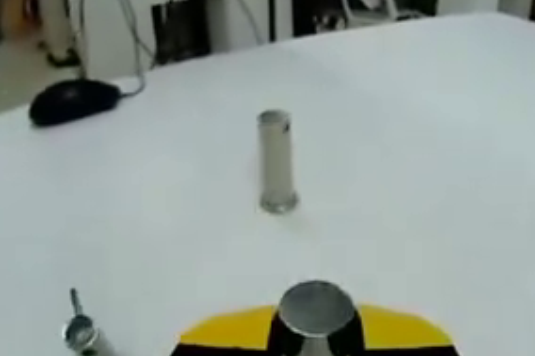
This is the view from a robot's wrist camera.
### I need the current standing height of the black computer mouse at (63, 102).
It's 32 millimeters tall.

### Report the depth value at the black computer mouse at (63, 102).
I'd estimate 369 millimeters.

